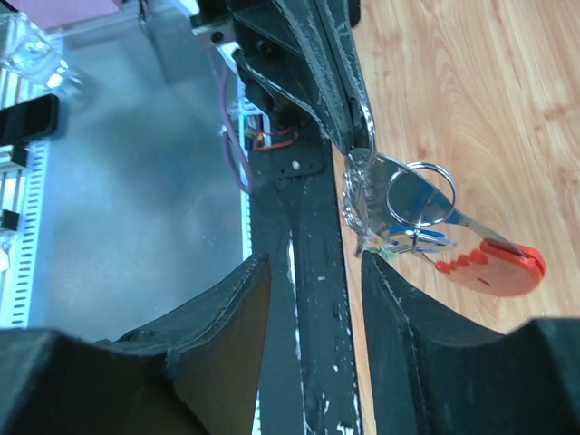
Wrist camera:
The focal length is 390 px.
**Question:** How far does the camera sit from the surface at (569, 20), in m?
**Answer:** I'd estimate 0.479 metres.

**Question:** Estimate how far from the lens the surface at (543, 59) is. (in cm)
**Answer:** Around 47.6 centimetres.

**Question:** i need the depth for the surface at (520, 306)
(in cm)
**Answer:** The surface at (520, 306) sits about 41.2 centimetres away.

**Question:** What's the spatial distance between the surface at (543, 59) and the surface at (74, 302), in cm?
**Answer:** Roughly 72.0 centimetres in a straight line.

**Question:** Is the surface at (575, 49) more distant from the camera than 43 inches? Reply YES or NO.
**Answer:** NO

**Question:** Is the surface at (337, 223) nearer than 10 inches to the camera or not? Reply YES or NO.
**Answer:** NO

